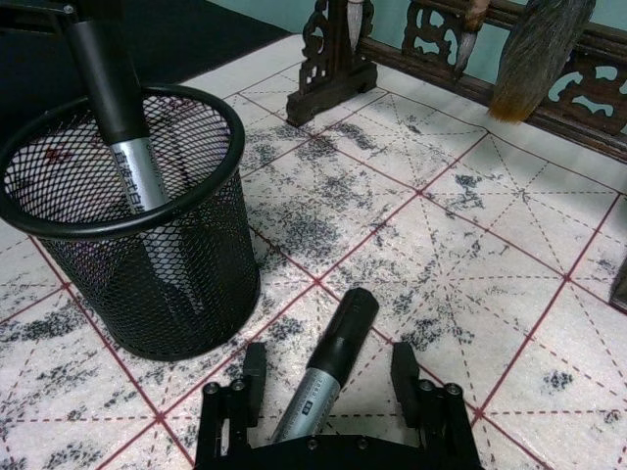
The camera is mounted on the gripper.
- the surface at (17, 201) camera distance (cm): 13.2
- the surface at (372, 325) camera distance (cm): 19.6
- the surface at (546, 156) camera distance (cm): 28.7
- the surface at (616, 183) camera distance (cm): 26.6
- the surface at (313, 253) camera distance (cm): 22.7
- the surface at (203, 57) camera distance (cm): 39.6
